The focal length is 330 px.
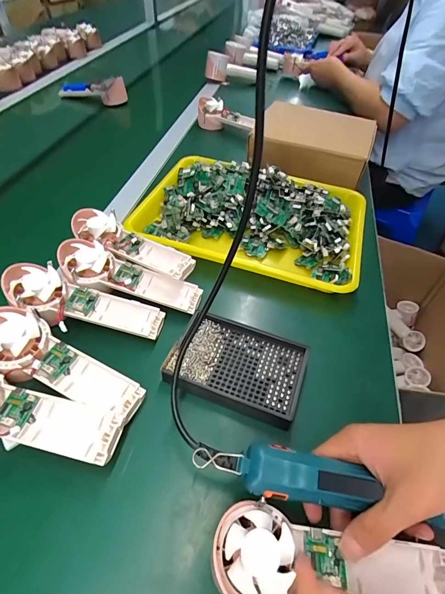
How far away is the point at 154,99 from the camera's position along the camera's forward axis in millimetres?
1488

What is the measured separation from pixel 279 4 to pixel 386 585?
4.812 feet

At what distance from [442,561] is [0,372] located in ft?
1.312

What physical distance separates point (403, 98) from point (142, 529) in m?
0.899

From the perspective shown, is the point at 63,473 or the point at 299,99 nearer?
the point at 63,473

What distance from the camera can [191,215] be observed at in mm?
491

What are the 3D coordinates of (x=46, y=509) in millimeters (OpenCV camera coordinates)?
(-148, 179, 280)

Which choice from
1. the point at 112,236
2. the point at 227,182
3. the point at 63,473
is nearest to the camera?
the point at 63,473

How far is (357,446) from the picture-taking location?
0.861 feet

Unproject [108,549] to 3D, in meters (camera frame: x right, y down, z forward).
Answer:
(-0.092, 0.203, 0.267)

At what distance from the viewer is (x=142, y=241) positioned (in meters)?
0.446

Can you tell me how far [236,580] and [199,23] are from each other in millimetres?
2316

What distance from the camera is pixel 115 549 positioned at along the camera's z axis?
0.876 ft

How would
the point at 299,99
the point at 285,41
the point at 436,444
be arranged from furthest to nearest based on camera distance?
the point at 285,41, the point at 299,99, the point at 436,444

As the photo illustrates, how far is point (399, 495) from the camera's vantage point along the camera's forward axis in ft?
0.754

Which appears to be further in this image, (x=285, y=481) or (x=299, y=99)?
(x=299, y=99)

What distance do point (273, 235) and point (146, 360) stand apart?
0.276 meters

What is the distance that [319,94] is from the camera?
2.996 ft

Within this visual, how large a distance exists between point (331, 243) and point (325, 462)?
31.8cm

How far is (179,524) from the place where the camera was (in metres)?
0.277

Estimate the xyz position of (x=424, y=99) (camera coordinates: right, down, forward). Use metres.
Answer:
(0.440, -0.430, 0.726)

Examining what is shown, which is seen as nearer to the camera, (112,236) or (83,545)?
(83,545)

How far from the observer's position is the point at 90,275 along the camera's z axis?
405 millimetres
